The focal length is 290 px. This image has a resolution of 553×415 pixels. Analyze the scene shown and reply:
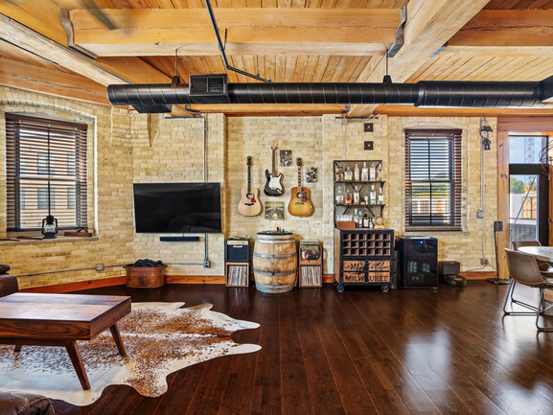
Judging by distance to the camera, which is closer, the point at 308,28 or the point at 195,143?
the point at 308,28

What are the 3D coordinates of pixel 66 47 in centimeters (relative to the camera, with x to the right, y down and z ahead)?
(-225, -171, 302)

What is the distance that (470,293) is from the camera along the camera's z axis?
4879mm

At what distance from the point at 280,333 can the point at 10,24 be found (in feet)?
13.6

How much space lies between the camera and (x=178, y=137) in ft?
18.1

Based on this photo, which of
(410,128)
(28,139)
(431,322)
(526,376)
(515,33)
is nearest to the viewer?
(526,376)

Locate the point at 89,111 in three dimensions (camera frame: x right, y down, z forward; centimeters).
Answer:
(-331, -170, 501)

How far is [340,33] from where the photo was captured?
2.91 meters

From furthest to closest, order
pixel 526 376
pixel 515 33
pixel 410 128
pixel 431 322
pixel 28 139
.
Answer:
pixel 410 128
pixel 28 139
pixel 431 322
pixel 515 33
pixel 526 376

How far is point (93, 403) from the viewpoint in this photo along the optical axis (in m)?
2.10

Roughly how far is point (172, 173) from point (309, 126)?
9.28 ft

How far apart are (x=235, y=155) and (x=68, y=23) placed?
3.18 meters

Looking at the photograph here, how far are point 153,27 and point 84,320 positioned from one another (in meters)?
2.81

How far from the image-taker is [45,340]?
2.20 meters

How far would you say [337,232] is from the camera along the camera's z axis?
5.23 metres

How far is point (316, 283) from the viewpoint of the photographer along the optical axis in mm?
5219

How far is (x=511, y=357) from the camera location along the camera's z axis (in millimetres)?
2803

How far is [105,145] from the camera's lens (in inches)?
205

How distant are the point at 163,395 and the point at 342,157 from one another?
4.67m

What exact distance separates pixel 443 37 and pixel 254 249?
383 cm

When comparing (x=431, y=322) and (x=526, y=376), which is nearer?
(x=526, y=376)

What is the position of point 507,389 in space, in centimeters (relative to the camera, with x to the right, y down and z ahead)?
(185, 146, 232)

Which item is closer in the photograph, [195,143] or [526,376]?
[526,376]
